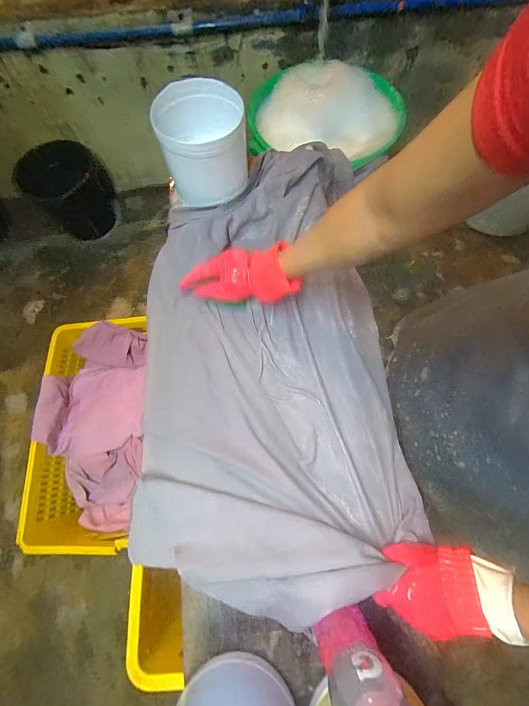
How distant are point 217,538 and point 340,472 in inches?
7.98

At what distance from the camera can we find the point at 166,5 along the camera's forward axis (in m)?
0.844

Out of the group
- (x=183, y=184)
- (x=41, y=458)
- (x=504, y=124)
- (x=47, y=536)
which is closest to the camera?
(x=504, y=124)

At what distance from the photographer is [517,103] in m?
0.178

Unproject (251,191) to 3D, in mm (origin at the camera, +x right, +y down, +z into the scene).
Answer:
(-26, -318, 596)

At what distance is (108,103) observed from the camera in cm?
112.1

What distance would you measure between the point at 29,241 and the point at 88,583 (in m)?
1.389

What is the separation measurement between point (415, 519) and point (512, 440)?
0.557 ft

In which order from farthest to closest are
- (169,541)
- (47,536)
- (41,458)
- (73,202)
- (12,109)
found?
(73,202)
(12,109)
(41,458)
(47,536)
(169,541)

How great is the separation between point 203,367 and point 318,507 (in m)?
0.292

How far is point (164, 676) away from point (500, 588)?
442 millimetres

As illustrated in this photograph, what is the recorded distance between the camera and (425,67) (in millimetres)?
1142

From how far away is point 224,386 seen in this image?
0.525 m

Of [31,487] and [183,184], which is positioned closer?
[183,184]

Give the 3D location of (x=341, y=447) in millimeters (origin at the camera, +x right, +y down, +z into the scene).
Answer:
(121, 150, 481)

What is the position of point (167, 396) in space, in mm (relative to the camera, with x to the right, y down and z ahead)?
(-169, 76, 526)

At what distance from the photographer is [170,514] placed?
1.456ft

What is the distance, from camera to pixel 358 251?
1.288 feet

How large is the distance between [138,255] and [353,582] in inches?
55.29

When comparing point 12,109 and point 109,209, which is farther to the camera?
point 109,209

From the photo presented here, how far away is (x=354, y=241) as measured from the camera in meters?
0.383

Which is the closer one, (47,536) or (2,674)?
(47,536)

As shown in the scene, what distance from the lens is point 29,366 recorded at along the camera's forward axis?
1175mm
